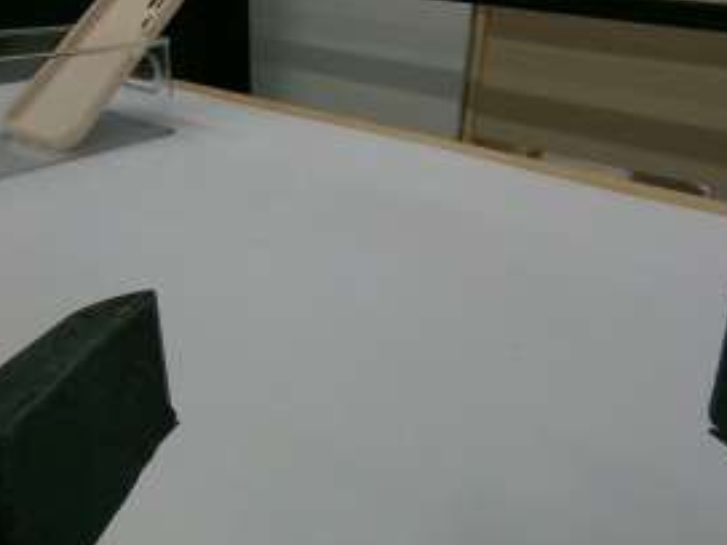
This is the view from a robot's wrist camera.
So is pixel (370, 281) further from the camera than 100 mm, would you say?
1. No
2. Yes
2
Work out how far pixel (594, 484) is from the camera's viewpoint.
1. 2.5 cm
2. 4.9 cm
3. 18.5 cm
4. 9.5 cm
3
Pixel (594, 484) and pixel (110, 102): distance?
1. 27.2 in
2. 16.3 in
2
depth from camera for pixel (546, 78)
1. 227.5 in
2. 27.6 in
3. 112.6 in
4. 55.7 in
4
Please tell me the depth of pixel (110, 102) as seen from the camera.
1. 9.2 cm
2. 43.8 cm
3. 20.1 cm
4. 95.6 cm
2
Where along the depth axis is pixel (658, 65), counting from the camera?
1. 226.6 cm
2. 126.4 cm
2
